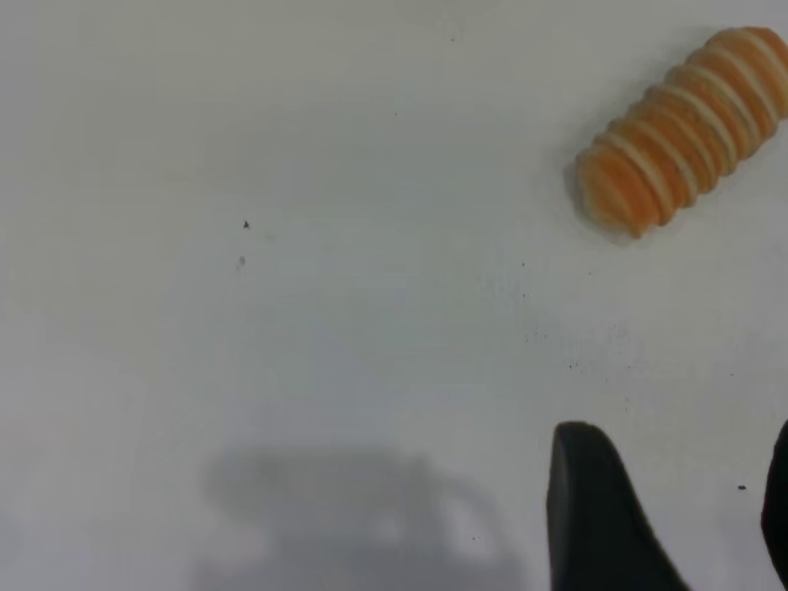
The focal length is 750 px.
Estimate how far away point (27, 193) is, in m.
0.41
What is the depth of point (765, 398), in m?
0.41
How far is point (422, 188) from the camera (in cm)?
42.5
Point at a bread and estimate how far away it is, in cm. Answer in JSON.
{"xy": [718, 105], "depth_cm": 39.8}
